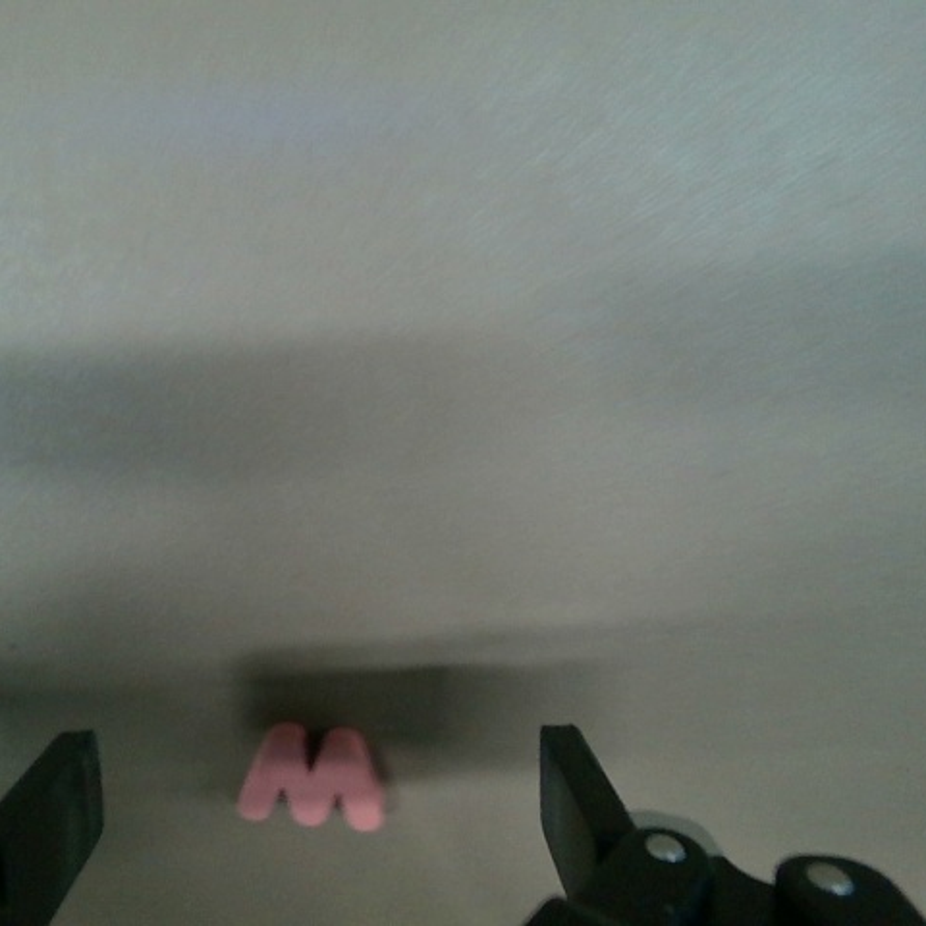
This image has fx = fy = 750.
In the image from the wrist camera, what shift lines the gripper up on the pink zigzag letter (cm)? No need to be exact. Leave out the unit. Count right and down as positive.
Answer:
(+0, +2)
